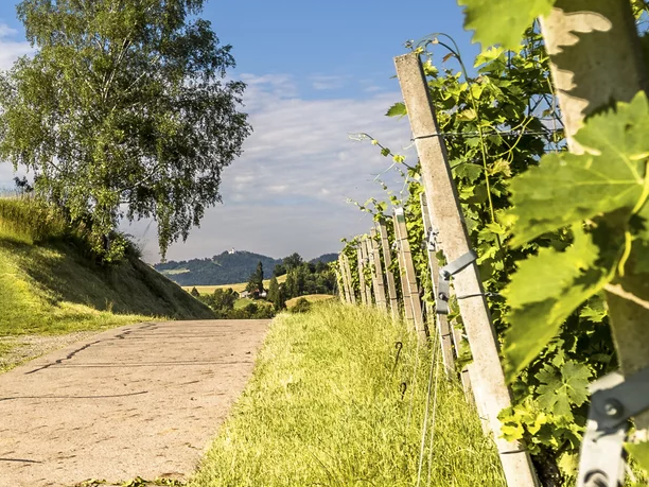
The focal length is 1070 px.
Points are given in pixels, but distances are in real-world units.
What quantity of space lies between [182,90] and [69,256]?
17.0 feet

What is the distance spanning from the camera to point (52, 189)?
87.8ft

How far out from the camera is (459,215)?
282 centimetres

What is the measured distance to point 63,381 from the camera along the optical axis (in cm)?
1047

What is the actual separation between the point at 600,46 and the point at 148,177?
86.8 feet

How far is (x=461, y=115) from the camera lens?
4369 millimetres

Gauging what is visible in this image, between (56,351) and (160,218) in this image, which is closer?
(56,351)

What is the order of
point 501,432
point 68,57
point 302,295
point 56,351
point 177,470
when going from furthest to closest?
point 302,295
point 68,57
point 56,351
point 177,470
point 501,432

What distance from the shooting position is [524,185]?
42.5 inches

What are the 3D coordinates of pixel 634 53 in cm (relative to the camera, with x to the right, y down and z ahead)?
(30, -19, 116)

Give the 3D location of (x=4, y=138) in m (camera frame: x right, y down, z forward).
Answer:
(-8.19, -2.72, 26.59)

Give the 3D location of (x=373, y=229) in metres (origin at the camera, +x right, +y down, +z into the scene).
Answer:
(0.48, -0.15, 12.02)

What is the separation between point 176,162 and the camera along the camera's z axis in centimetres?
2765

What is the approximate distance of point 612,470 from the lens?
137 cm

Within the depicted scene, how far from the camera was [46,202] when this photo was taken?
27354 millimetres

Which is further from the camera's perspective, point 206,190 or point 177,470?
point 206,190

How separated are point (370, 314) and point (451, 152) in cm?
931

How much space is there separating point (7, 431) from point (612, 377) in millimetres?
6879

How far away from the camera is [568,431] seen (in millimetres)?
3685

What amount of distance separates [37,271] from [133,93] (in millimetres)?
5576

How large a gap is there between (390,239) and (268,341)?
208 centimetres

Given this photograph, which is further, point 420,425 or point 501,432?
point 420,425

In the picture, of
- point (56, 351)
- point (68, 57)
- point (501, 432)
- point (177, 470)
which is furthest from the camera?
point (68, 57)
